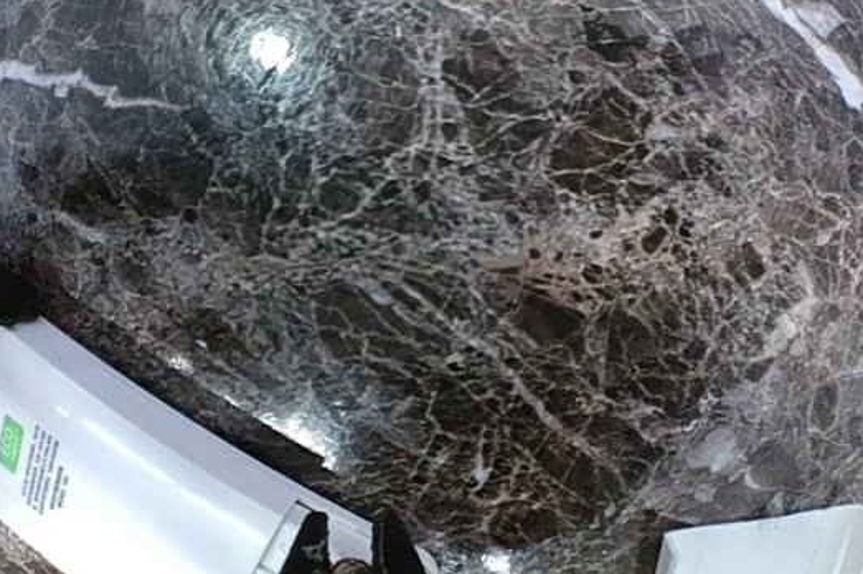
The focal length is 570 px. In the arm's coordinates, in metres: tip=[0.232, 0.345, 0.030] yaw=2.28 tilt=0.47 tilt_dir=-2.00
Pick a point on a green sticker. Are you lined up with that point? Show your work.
Green sticker: pixel (10, 447)
Spot straight below the gripper: (370, 490)
Error right in the image ≈ -0.083 m
Error up in the image ≈ 0.004 m
Image right, in the arm's axes = (cos(yaw), sin(yaw)) = (cos(2.28), sin(2.28)) = (-0.651, 0.759)
Image up, in the arm's axes = (-sin(yaw), cos(yaw)) = (-0.759, -0.651)
Move = error right × image right + error up × image up = -0.083 × (-0.651, 0.759) + 0.004 × (-0.759, -0.651) = (0.051, -0.066) m
New position = tip + move = (0.232, 0.345) + (0.051, -0.066) = (0.283, 0.279) m
Length of the move = √(0.051² + (-0.066)²) = 0.083 m
Lined up (within 0.02 m)? 0.083 ≥ 0.02, so no
